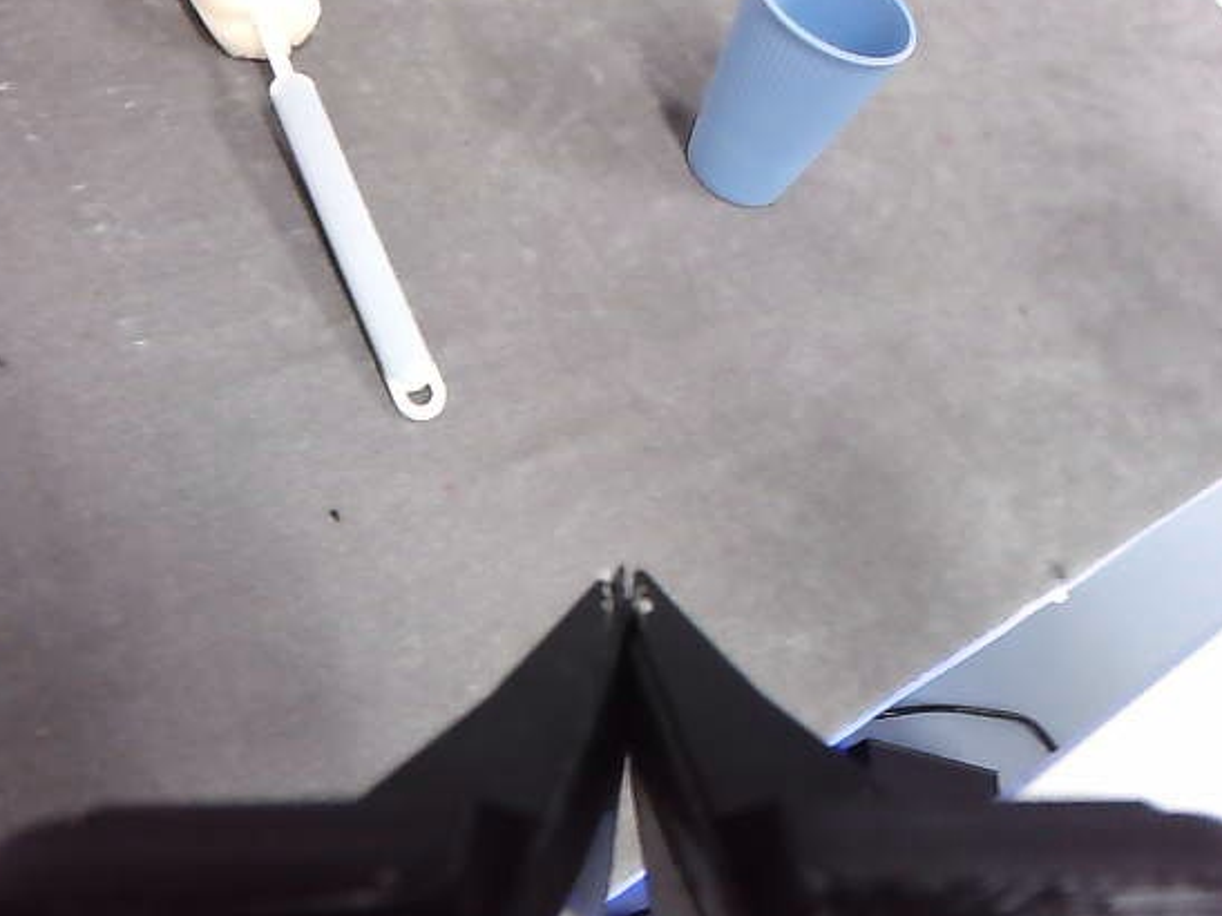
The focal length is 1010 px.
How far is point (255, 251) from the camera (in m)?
0.413
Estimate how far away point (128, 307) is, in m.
0.380
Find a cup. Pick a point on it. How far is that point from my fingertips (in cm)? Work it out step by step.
Where the fingertips would meet: at (623, 606), depth ≈ 13.3 cm
Cup: at (778, 54), depth ≈ 45.4 cm
Forward = object depth − fingertip depth = 45.4 − 13.3 = 32.1 cm
Right of the fingertips ≈ 6.9 cm
Down from the fingertips ≈ -18.2 cm
Distance = √(forward² + right² + down²) = √(32.1² + 6.9² + (-18.2)²) = 37.5 cm
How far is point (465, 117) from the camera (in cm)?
50.2
